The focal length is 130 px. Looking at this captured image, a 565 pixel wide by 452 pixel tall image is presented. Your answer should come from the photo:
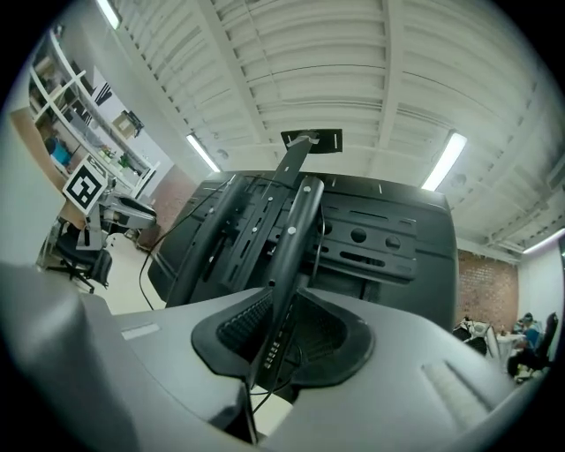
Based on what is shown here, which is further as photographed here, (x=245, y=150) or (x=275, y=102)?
(x=245, y=150)

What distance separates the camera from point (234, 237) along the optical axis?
13.24 inches

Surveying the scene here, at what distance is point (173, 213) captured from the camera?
142.70 inches

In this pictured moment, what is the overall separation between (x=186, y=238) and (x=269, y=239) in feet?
1.45

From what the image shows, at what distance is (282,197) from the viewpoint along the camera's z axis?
32.1cm

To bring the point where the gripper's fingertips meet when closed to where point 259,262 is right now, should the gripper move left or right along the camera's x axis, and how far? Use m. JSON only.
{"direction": "left", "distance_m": 0.046}

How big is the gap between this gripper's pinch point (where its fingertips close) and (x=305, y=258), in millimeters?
143

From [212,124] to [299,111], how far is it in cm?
146.7

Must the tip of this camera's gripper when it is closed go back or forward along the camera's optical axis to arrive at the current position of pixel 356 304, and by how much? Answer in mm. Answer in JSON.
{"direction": "back", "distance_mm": 36}

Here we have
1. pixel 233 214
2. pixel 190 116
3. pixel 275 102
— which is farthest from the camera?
pixel 190 116

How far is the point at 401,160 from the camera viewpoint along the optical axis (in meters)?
1.15

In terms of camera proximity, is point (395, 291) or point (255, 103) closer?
point (395, 291)

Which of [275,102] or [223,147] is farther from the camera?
[223,147]

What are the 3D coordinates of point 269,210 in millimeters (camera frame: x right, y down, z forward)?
(-35, -30, 312)

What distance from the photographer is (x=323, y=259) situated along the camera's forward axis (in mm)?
236

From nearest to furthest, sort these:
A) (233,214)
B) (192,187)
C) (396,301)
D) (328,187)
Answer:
(396,301)
(233,214)
(328,187)
(192,187)

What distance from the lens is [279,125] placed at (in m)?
1.50

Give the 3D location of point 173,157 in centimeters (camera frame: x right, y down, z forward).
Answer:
(-237.7, -140.3, 218.3)

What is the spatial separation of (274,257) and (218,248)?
0.801 ft

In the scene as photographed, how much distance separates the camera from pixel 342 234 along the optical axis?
240mm

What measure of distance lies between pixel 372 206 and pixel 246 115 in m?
1.72

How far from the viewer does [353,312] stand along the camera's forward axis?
0.06 m

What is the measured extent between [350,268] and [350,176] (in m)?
0.36

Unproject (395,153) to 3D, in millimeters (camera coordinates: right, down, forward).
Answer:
(1156, -733, 1059)

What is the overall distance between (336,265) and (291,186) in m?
0.21

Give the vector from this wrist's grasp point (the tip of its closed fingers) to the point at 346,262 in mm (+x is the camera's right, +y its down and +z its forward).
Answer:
(115, 16, 108)

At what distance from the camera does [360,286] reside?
0.26 metres
